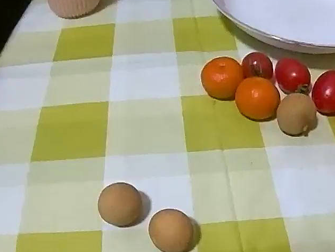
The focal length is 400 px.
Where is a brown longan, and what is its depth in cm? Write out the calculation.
Pixel: (296, 114)
Opposite edges: (296, 92), (296, 137)
Size in the image = 137 - 92 = 45 px
Actual size ~ 3.1 cm
Distance = focal length * actual size / size in the image = 400 * 3.1 / 45 = 27.6 cm
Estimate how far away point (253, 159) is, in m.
0.27
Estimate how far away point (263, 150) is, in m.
0.28
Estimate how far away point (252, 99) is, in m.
0.28
